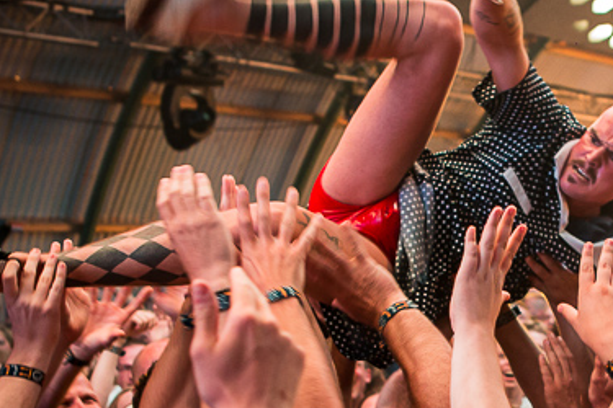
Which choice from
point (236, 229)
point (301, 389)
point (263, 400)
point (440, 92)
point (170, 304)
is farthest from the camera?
point (170, 304)

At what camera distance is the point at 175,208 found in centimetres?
163

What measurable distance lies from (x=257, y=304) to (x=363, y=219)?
1.40 m

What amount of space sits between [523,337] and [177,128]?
271 inches

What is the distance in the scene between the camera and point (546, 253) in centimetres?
265

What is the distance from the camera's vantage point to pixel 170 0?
2.17 m

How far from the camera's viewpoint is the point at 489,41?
2538mm

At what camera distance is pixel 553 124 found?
8.66 ft

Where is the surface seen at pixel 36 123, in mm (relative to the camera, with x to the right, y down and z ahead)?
(-2775, -840, 9820)

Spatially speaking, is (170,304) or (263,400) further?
(170,304)

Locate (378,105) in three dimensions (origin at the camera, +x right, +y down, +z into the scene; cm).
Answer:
(19, -26, 239)

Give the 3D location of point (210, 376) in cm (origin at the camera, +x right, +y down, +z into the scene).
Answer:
(-11, 20, 109)

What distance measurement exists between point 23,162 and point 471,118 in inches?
239

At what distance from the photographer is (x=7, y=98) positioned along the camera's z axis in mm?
9565

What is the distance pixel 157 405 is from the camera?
2.09 m

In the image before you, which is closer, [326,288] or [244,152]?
[326,288]

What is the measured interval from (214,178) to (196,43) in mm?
8675

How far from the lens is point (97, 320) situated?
250 cm

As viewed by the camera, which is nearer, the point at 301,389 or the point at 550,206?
the point at 301,389

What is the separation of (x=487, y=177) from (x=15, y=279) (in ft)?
4.26

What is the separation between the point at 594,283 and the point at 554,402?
0.72 m

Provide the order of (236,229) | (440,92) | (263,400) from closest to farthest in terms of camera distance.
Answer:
(263,400)
(236,229)
(440,92)

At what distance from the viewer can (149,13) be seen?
2.21 m
